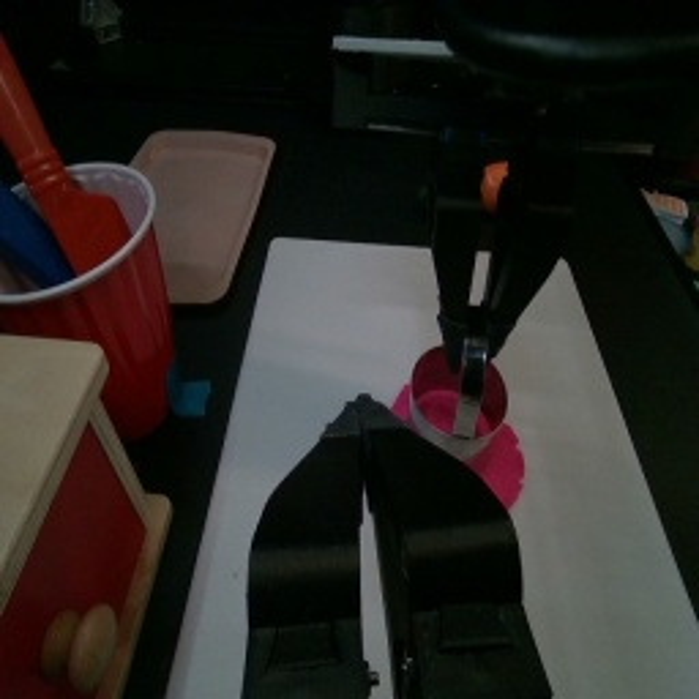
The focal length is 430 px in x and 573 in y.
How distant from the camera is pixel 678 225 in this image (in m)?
0.630

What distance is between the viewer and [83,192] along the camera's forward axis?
246 millimetres

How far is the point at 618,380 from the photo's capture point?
0.310 meters

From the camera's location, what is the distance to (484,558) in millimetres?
72

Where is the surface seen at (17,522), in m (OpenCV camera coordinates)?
(-0.107, 0.042, 0.136)

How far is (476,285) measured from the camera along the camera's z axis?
362 millimetres

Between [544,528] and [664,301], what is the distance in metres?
0.217

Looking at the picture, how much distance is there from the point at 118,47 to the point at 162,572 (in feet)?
2.129

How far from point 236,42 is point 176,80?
5.12 inches

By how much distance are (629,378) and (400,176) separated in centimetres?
26.0

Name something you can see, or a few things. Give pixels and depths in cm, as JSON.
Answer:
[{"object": "board", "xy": [326, 298], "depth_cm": 35.0}]

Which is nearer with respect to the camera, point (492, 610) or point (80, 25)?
point (492, 610)

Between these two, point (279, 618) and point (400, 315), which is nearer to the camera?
point (279, 618)

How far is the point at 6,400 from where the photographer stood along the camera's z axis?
0.526 ft

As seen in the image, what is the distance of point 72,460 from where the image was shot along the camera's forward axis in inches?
6.56

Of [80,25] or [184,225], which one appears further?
[80,25]

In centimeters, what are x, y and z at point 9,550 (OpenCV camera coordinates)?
(-10.6, 4.7, 13.2)

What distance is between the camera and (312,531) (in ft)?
0.250
